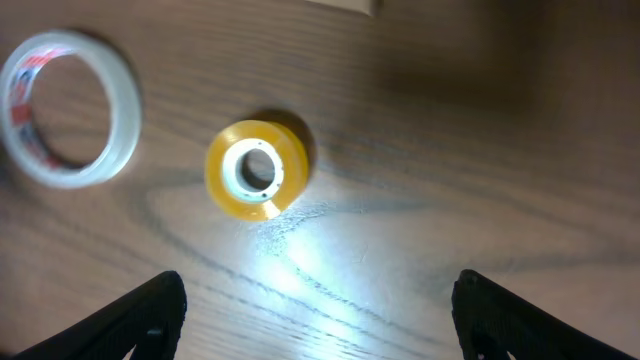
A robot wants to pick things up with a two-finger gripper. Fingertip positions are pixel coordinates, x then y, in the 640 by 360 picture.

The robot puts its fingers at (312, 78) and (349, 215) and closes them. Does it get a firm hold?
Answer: No

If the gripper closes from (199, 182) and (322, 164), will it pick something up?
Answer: Yes

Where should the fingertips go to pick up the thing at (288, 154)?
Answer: [[237, 104], [278, 233]]

